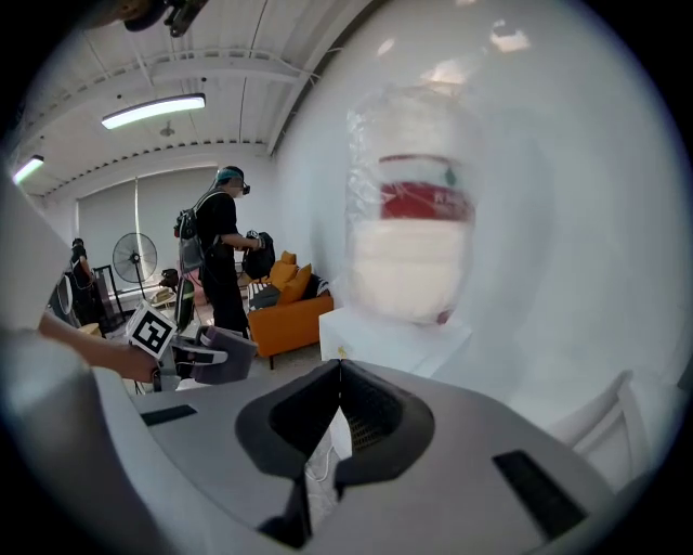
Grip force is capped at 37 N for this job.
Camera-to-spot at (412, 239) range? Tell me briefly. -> Looks like 23.0 centimetres.
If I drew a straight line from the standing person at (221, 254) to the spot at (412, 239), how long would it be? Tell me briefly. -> Best guess: 118.0 centimetres.
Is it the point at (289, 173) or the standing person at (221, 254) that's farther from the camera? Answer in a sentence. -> I'd go with the point at (289, 173).
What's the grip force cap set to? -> The grip force cap is 37 N.
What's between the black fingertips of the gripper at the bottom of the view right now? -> Nothing that I can see
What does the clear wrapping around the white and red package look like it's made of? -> Thin clear plastic
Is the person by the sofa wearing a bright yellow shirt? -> No, that person's shirt is black.
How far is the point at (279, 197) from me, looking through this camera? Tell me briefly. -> Roughly 236.3 centimetres.
